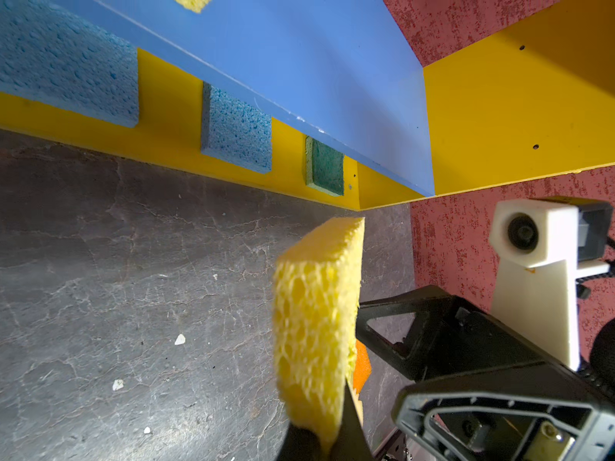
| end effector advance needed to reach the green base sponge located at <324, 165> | 31.3 cm |
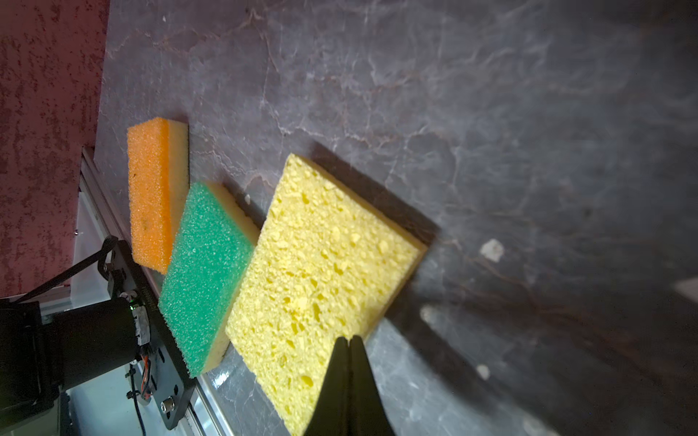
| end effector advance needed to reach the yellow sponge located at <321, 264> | 2.7 cm |
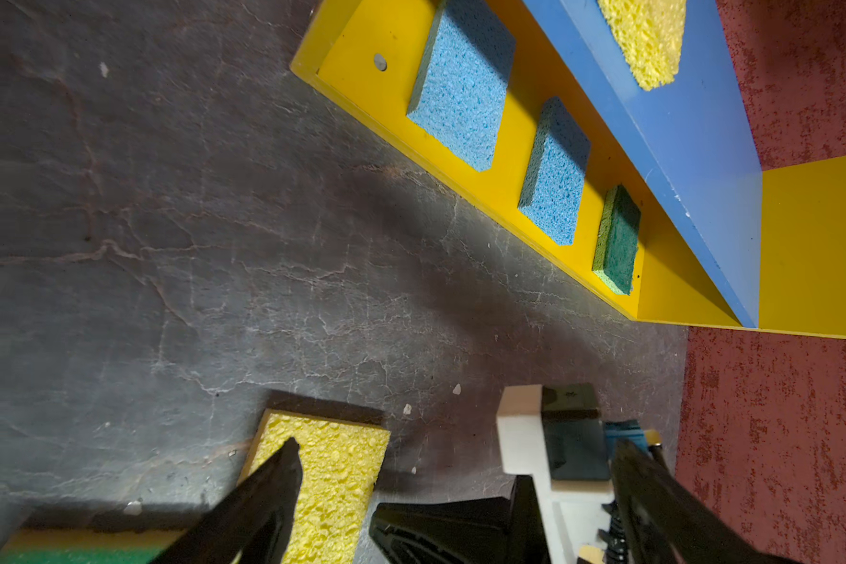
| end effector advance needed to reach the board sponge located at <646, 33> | 10.7 cm |
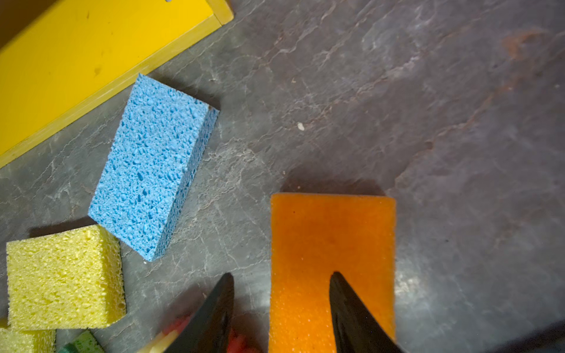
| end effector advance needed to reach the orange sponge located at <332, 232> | 2.5 cm |
